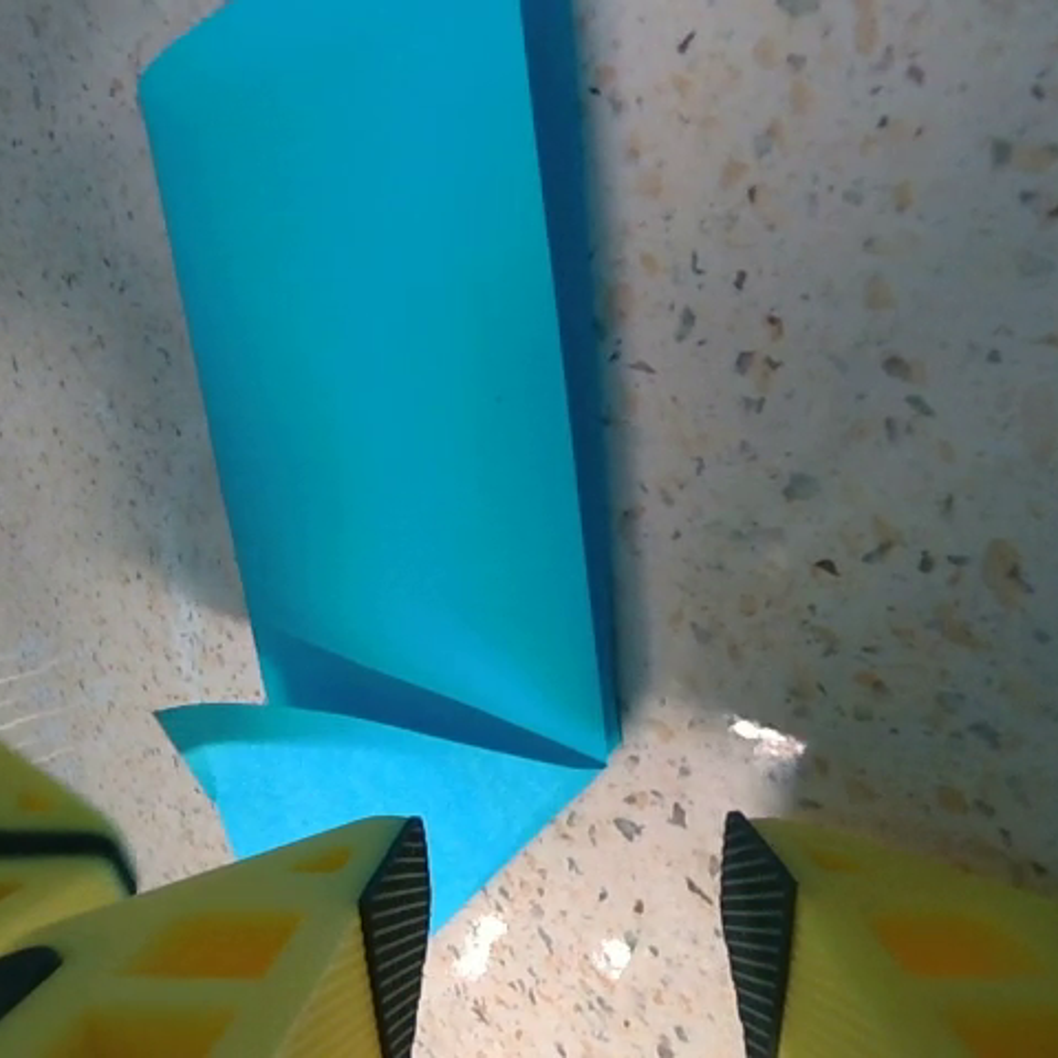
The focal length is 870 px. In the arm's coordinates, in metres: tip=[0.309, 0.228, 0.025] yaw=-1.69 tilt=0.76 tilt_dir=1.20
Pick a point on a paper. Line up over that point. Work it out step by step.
Paper: at (366, 177)
Spot straight below the gripper: (678, 786)
Offset right in the picture: about -0.050 m
Offset up in the picture: about 0.075 m
Picture right, in the arm's axes = (cos(yaw), sin(yaw)) = (cos(-1.69), sin(-1.69)) = (-0.119, -0.993)
Picture up, in the arm's axes = (-sin(yaw), cos(yaw)) = (0.993, -0.119)
Move = offset right * picture right + offset up * picture up = -0.050 * (-0.119, -0.993) + 0.075 * (0.993, -0.119) = (0.080, 0.041) m
Target = tip + move = (0.309, 0.228) + (0.080, 0.041) = (0.389, 0.269) m
Length of the move = sqrt(0.080^2 + 0.041^2) = 0.090 m
Lined up to begin with (within 0.02 m)? 0.090 >= 0.02, so no
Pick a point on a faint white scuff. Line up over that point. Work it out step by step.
Faint white scuff: at (468, 964)
Spot straight below the gripper: (678, 786)
Offset right in the picture: about -0.045 m
Offset up in the picture: about -0.056 m
Picture right, in the arm's axes = (cos(yaw), sin(yaw)) = (cos(-1.69), sin(-1.69)) = (-0.119, -0.993)
Picture up, in the arm's axes = (-sin(yaw), cos(yaw)) = (0.993, -0.119)
Move = offset right * picture right + offset up * picture up = -0.045 * (-0.119, -0.993) + (-0.056) * (0.993, -0.119) = (-0.050, 0.051) m
Target = tip + move = (0.309, 0.228) + (-0.050, 0.051) = (0.259, 0.279) m
Length of the move = sqrt((-0.050)^2 + 0.051^2) = 0.071 m
Lined up to begin with (within 0.02 m)? 0.071 >= 0.02, so no
